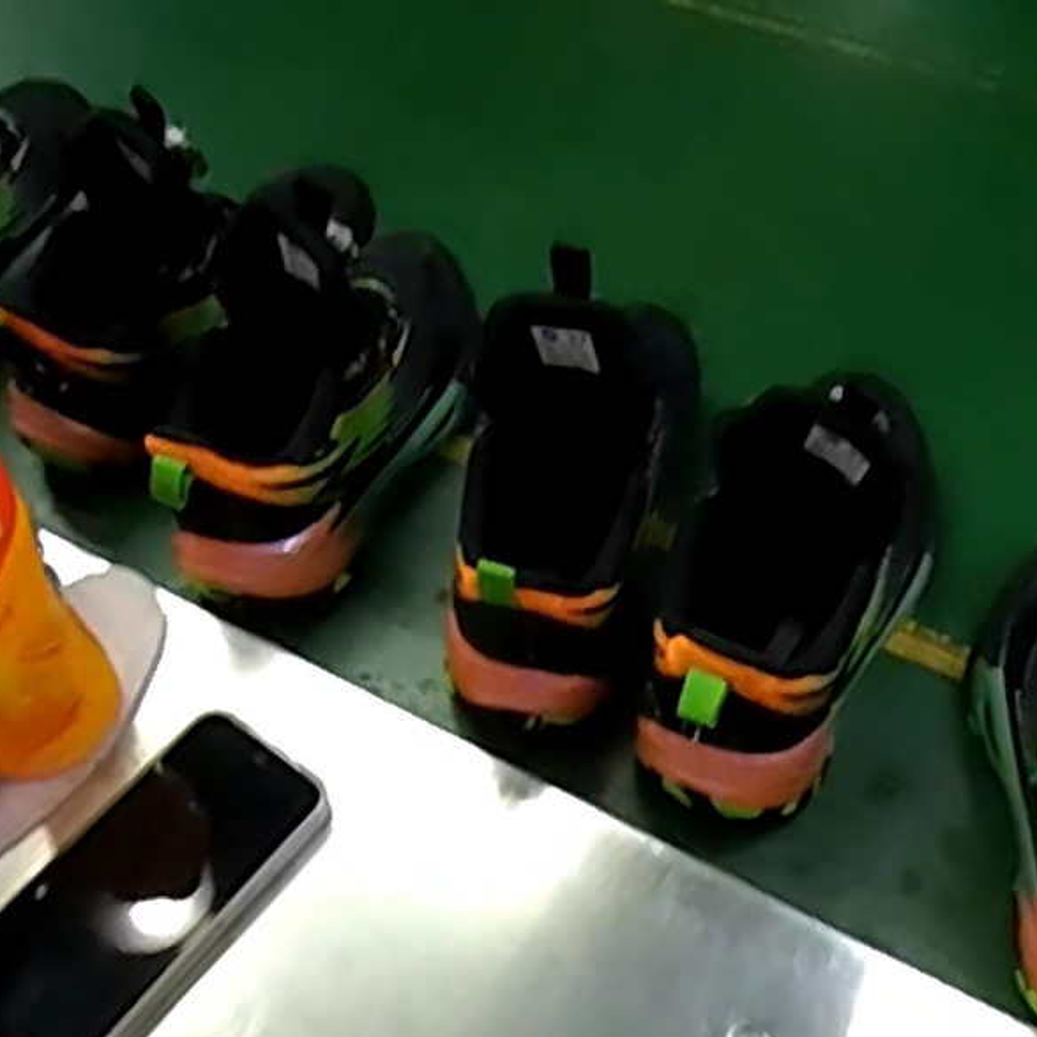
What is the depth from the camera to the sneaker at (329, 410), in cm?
62.9
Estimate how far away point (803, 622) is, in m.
0.503
